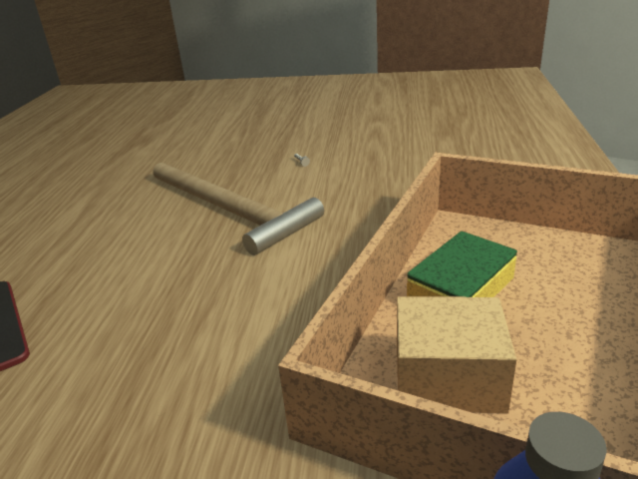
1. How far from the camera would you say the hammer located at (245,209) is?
Close to 693 millimeters.
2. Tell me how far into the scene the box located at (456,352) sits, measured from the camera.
400 millimeters or so.
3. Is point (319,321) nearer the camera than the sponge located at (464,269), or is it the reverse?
The closer one is point (319,321).
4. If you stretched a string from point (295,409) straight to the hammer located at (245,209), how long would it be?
Close to 344 millimeters.
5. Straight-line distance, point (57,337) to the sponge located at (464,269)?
About 394 millimeters, straight-line.
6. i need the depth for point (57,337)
539 millimeters or so.
